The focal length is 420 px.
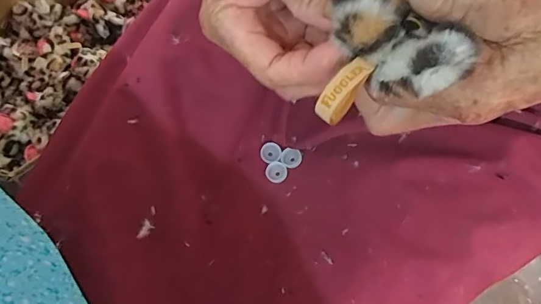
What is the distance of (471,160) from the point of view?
26.7 centimetres

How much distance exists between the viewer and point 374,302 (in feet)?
0.86

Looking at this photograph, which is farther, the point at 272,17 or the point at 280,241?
the point at 280,241

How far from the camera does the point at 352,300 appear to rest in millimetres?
261

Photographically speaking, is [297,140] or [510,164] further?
[297,140]

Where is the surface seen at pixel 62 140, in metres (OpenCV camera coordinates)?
(-0.158, -0.009, 0.319)

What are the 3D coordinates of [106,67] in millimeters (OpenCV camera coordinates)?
(-129, -67, 331)

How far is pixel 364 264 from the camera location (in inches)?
10.40

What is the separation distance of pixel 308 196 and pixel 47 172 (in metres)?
0.19

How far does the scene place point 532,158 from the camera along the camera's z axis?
26.6 cm

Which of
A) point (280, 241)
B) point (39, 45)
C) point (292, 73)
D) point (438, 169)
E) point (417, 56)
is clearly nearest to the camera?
point (417, 56)

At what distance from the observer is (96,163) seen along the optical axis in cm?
29.5

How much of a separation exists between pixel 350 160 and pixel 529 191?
11.6 cm

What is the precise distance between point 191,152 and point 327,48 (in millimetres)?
146

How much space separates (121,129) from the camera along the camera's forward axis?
0.999 ft

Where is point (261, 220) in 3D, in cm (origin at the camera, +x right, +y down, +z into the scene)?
(-0.7, 5.2, 32.0)

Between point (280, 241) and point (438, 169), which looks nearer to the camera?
point (438, 169)

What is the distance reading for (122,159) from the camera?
29.6cm

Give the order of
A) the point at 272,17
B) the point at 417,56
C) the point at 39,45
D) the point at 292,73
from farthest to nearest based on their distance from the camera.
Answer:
1. the point at 39,45
2. the point at 272,17
3. the point at 292,73
4. the point at 417,56

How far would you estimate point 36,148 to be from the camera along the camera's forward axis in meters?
0.70

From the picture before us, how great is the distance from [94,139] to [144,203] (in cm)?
6.1

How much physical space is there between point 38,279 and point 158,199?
0.506 feet
